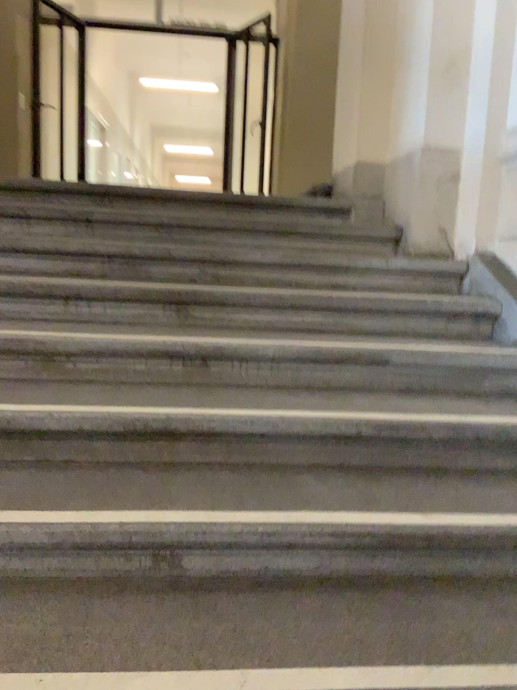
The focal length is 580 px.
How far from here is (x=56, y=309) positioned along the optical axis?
6.59ft

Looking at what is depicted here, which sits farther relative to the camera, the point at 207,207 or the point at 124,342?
the point at 207,207

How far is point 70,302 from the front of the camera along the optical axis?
2.07 metres

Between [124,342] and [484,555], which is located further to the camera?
[124,342]

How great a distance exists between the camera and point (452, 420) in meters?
1.60

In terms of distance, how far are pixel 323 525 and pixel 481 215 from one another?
1.67m

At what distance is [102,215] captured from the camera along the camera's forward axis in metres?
2.59

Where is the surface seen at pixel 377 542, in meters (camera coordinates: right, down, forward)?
(0.26, 0.44, 1.27)

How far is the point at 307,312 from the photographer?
7.12 feet

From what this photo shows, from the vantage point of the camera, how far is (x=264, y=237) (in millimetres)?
2648

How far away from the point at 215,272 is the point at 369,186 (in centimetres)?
117

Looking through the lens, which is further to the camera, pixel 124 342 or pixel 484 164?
pixel 484 164

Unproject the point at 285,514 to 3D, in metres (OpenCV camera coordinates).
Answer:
(0.06, 0.38, 1.27)

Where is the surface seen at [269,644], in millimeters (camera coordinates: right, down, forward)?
(18, 556, 1067)

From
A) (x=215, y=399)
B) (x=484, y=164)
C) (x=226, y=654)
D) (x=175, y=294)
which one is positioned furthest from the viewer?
(x=484, y=164)

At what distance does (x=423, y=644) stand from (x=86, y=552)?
702mm

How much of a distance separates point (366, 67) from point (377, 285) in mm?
1389

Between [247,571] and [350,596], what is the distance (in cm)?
23

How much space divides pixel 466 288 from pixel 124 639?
189 centimetres

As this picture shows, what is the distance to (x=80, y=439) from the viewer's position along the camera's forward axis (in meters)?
1.52

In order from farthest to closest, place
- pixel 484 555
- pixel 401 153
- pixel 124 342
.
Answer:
pixel 401 153 → pixel 124 342 → pixel 484 555

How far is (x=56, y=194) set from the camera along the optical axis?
2746 mm

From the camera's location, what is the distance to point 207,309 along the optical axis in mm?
2107
